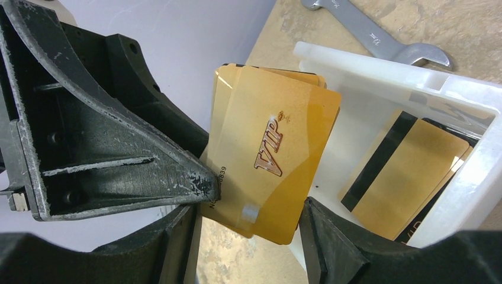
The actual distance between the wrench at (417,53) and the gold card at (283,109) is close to 132 mm.
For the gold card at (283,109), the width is 51 mm.
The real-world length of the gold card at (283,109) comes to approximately 77 mm.
